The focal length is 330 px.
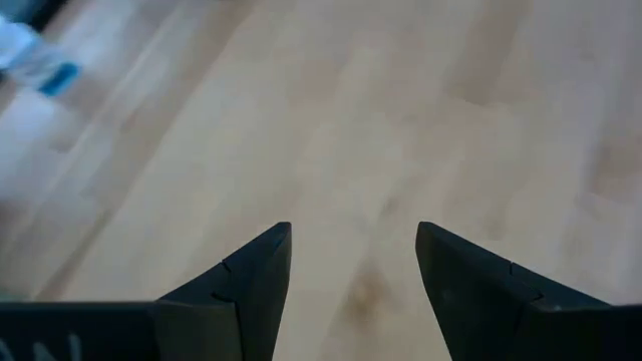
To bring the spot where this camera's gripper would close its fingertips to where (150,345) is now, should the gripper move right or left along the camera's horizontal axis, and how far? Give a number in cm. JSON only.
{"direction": "left", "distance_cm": 3.0}

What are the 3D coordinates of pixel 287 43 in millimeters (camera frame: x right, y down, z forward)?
(-40, -153, 355)

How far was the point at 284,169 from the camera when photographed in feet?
1.017

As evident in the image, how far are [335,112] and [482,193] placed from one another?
0.153m

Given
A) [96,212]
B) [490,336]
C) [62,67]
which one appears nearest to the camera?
[490,336]

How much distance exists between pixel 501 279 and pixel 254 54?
1.150 ft

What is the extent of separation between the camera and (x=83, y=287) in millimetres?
301

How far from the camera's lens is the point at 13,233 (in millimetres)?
328

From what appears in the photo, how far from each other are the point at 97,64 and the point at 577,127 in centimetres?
51.2

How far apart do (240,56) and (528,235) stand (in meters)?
0.332

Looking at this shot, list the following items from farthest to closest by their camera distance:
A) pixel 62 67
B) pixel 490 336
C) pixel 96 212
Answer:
pixel 62 67, pixel 96 212, pixel 490 336

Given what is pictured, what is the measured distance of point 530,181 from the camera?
27.7 cm

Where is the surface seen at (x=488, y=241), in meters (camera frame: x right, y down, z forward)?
(0.136, 0.048, 0.267)

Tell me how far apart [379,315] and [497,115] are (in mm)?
208

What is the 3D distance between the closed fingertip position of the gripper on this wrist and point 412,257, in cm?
17.9

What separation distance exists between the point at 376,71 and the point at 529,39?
152 mm

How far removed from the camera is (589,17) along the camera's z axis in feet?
1.037

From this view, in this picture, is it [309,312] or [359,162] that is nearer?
[309,312]

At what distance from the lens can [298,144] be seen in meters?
0.316

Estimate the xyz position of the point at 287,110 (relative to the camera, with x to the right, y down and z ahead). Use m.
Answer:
(-0.037, -0.074, 0.329)

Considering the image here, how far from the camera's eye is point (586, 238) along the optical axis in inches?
10.18

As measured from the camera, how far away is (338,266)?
27.7cm

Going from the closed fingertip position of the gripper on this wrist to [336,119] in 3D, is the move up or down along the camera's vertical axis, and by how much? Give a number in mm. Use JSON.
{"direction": "up", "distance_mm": 81}

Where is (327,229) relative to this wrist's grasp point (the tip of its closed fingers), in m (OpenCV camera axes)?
(-0.007, 0.021, 0.178)

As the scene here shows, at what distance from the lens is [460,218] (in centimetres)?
27.6

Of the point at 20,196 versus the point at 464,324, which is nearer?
the point at 464,324
